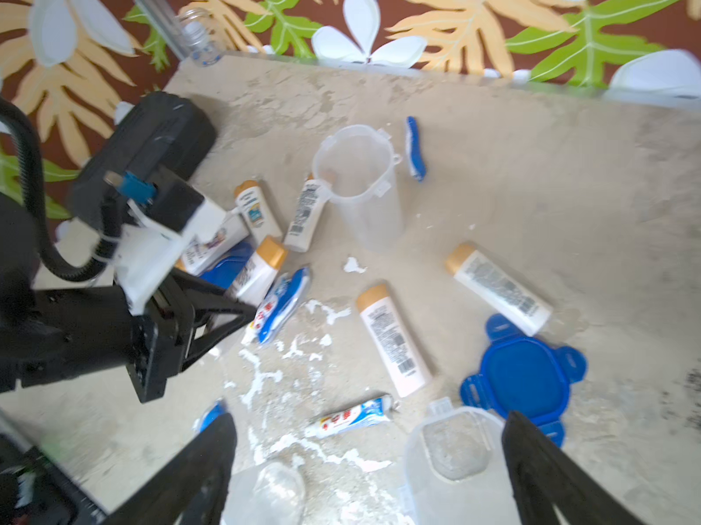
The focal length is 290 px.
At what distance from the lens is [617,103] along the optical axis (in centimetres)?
38.2

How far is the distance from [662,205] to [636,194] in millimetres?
27

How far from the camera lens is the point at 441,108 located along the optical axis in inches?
17.88

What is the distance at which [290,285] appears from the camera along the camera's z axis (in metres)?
0.40

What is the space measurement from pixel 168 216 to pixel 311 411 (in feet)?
0.84

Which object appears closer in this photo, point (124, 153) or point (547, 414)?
point (547, 414)

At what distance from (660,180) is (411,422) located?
1.309 feet

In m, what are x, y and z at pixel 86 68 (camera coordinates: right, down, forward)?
(-0.506, -0.348, 0.594)

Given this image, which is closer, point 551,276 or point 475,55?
point 551,276

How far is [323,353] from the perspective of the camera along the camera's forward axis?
0.37 meters

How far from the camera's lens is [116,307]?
215 millimetres

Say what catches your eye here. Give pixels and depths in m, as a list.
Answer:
- cup [454,443]: 0.305 m

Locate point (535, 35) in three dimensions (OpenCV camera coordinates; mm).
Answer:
(259, -296, 398)

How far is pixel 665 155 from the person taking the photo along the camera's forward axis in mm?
343

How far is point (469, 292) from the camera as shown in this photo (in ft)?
1.15

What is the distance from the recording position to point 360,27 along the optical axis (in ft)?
1.66

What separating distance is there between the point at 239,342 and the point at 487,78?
21.10 inches

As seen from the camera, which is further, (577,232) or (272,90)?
(272,90)
